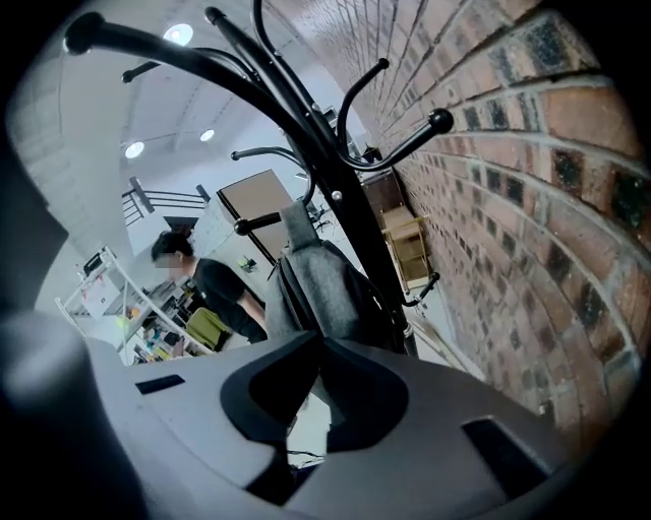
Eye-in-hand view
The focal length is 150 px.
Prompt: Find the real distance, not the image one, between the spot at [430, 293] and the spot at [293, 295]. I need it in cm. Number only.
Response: 174.7

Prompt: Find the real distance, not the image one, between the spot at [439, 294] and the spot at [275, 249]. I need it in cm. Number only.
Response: 182.1

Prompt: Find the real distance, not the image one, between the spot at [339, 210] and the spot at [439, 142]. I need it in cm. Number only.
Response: 50.2

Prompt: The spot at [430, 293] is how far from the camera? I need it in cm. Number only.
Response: 139.8

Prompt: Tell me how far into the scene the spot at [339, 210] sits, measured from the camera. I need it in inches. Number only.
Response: 7.5

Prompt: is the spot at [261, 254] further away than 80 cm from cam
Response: yes

